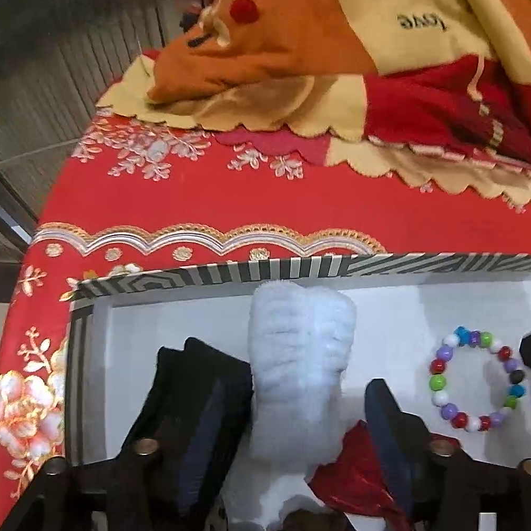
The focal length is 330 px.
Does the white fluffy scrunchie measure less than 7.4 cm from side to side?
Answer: yes
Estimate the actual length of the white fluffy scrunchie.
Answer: 8.2 cm
